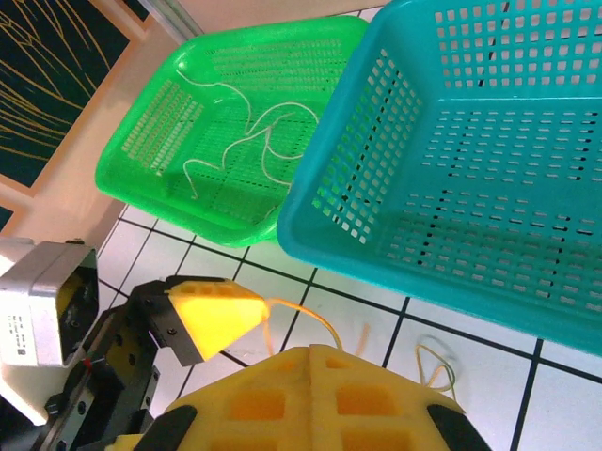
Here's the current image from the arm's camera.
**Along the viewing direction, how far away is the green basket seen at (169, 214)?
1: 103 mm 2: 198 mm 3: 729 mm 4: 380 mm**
4

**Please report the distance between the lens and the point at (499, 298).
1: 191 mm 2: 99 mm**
1

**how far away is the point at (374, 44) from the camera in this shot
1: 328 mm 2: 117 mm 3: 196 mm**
1

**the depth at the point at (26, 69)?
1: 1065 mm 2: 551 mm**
2

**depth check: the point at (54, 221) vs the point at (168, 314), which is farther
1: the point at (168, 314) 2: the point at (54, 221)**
2

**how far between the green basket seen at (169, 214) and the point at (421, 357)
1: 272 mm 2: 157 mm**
1

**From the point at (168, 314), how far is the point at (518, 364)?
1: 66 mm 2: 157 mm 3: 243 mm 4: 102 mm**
3

